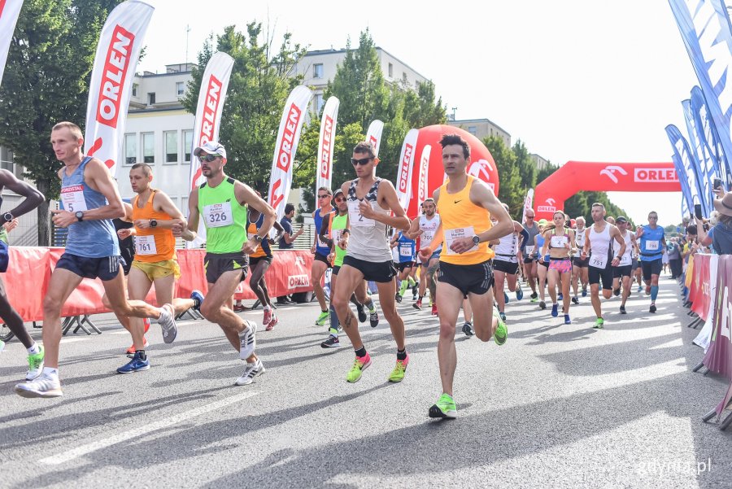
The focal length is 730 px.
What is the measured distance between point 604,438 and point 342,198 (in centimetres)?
571

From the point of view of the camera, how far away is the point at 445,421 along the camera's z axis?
5086mm

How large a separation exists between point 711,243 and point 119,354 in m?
7.65

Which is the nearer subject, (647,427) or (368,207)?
(647,427)

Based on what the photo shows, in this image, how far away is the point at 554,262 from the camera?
527 inches

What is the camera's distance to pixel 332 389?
20.7 feet

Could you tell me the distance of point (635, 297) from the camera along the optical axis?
832 inches

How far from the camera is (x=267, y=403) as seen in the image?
566 cm

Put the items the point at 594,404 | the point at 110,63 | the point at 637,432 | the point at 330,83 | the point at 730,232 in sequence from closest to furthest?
the point at 637,432
the point at 594,404
the point at 730,232
the point at 110,63
the point at 330,83

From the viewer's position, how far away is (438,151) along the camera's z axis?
34094 millimetres

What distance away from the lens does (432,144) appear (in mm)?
33344

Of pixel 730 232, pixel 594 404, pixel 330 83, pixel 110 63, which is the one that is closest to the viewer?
pixel 594 404

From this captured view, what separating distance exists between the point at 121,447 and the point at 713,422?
400 cm

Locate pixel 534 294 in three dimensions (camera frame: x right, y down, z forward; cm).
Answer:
(445, 131, 1928)

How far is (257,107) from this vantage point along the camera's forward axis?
116 ft

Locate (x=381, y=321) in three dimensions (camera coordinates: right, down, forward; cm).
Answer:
(28, 135, 1276)

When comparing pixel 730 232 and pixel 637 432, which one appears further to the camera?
pixel 730 232

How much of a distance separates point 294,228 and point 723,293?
2544cm

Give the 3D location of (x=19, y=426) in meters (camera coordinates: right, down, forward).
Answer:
(-2.27, 1.20, 4.80)

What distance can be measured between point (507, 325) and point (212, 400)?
7.47 metres

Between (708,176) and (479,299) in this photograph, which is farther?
(708,176)

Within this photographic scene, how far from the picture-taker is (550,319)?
13391 millimetres

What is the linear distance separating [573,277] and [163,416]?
42.6 feet
